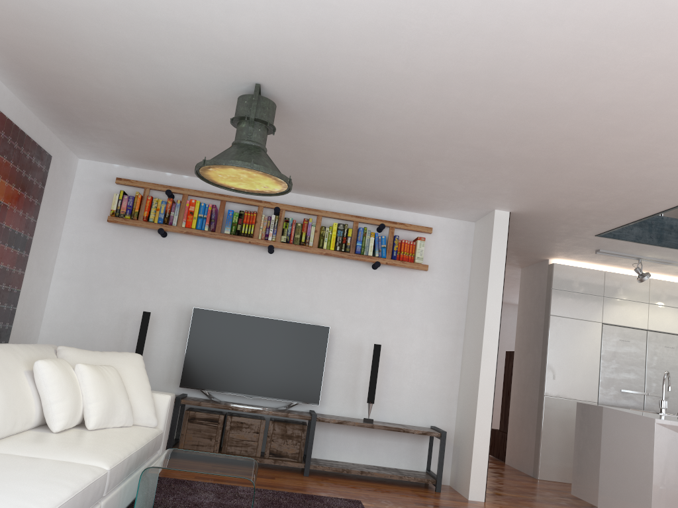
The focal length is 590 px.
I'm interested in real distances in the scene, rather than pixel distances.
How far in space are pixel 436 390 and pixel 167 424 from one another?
2594mm

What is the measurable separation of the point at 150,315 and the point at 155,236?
2.40 feet

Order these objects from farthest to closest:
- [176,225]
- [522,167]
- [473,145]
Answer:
[176,225] → [522,167] → [473,145]

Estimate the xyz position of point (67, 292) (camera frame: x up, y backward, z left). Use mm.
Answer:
(-350, -5307, 2457)

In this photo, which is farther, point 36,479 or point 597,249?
point 597,249

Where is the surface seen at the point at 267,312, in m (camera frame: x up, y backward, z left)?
(-0.55, -5.47, 0.67)

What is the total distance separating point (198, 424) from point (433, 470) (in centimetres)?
218

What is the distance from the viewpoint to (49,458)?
103 inches

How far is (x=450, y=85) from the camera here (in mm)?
3151

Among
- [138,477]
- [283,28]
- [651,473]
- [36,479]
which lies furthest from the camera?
[651,473]

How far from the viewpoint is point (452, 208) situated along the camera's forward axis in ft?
17.9

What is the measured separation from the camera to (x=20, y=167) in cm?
437

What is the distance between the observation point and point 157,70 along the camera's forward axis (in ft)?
11.3

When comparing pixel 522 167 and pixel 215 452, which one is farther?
pixel 215 452

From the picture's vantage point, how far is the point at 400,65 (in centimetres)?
301

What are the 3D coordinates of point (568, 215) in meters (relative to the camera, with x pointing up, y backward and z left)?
(0.34, -5.17, -2.02)

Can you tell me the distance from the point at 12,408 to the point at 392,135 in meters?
2.71

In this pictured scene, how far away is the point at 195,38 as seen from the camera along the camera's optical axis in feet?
9.94

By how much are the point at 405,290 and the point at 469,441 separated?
1.48 meters

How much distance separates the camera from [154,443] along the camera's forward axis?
3.61m

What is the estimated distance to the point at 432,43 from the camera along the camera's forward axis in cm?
277

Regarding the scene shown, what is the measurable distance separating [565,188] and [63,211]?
4325 millimetres

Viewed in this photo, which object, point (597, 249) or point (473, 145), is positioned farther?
point (597, 249)
